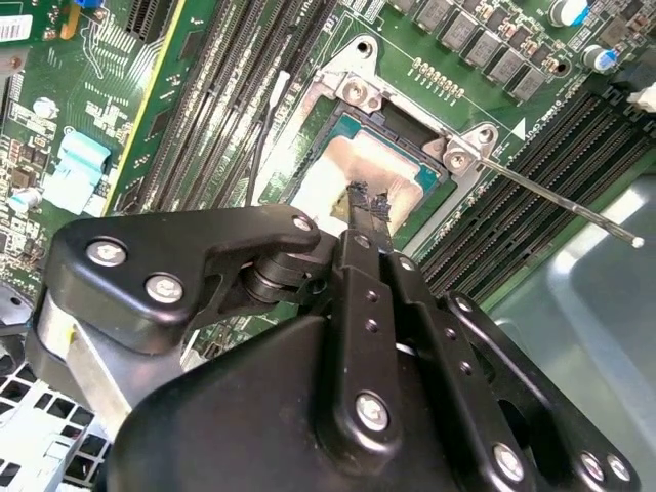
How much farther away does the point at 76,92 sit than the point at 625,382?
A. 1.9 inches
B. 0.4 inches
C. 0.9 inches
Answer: C
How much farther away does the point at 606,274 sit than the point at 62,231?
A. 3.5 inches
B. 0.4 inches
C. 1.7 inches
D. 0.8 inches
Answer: A
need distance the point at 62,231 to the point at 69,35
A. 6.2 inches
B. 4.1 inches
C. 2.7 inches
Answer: B
